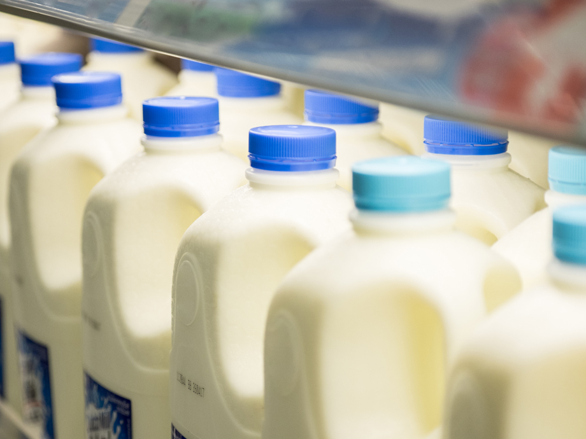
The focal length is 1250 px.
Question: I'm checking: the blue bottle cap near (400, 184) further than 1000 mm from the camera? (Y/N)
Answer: N

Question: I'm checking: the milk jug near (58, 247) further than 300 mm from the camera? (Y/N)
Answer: Y

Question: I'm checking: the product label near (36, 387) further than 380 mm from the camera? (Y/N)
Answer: Y

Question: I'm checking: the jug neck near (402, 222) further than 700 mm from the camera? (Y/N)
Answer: N

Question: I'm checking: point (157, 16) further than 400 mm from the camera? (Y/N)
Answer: Y

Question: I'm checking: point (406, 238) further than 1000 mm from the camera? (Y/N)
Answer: N

